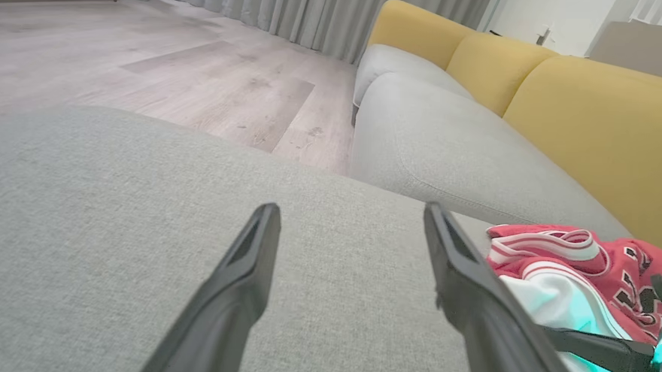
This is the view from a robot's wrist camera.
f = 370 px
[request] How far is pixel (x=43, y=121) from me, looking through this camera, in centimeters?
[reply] 33.9
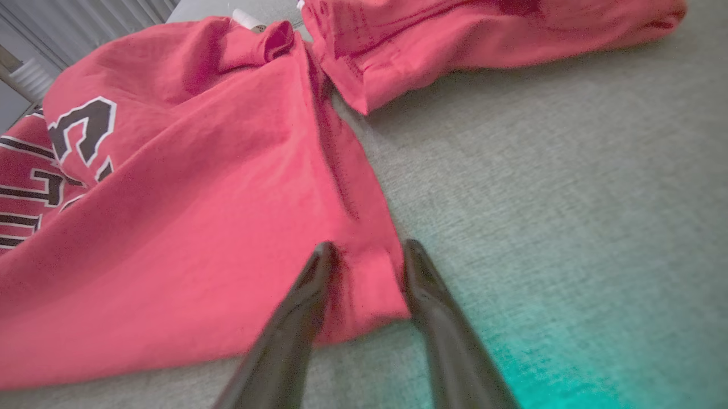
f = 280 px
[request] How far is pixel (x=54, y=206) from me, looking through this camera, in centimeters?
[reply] 18.0
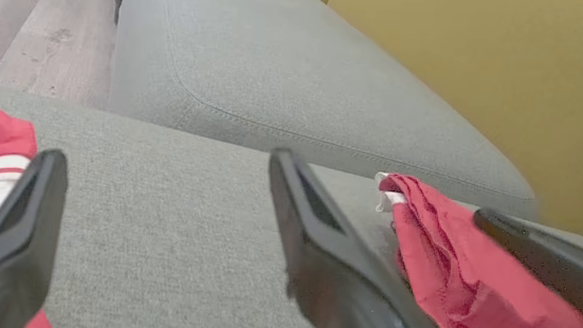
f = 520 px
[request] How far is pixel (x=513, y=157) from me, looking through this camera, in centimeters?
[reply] 90.9
